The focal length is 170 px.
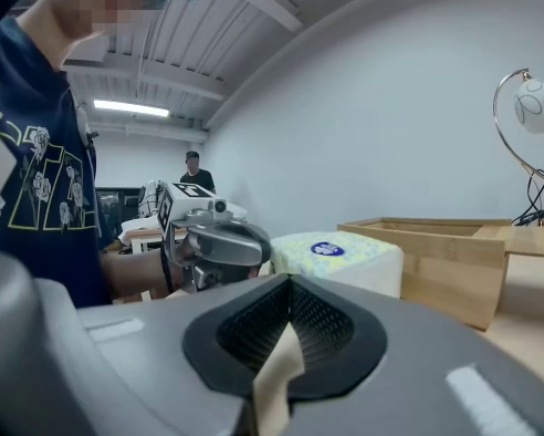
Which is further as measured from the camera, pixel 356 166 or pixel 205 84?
pixel 205 84

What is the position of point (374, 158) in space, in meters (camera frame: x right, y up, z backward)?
(0.704, 0.396, -0.975)

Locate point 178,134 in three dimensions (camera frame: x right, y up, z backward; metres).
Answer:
(-2.055, 1.727, -3.109)

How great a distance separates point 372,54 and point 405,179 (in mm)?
1034

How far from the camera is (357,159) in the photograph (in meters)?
1.068

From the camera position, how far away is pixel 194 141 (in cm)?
336.9

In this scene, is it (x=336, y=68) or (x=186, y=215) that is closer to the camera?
(x=186, y=215)

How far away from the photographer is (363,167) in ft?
3.429

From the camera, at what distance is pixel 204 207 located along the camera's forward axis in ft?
0.811

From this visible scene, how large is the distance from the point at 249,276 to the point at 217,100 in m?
3.264

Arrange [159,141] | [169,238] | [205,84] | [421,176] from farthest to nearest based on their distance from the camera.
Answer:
[159,141]
[205,84]
[421,176]
[169,238]

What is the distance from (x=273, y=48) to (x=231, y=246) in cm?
253.3

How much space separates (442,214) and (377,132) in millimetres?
688

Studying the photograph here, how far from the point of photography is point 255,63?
1.757 meters

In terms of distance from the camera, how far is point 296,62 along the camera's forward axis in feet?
4.378

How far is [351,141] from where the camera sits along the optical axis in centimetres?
108.1

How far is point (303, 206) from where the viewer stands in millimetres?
1500

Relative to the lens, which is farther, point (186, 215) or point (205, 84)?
point (205, 84)

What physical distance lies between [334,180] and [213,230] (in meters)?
1.216

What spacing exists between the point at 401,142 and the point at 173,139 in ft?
14.698

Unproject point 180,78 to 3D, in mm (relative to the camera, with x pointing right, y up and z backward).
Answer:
(-1481, 2085, -1900)

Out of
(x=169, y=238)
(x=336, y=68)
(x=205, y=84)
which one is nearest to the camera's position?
(x=169, y=238)

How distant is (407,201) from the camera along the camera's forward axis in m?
0.858
